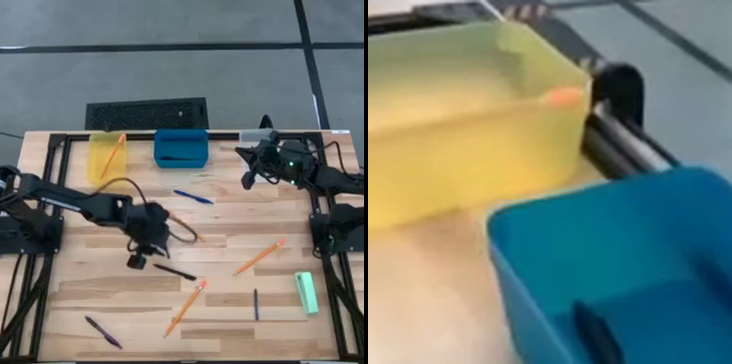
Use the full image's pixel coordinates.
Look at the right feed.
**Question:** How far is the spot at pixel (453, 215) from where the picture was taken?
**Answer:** 19.7 in

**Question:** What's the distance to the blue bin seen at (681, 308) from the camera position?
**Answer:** 16.4 in

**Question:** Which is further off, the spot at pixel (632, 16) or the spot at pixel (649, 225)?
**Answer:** the spot at pixel (632, 16)

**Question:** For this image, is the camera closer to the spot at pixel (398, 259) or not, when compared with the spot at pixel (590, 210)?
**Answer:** no

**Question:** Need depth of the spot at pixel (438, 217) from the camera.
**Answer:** 19.6 in

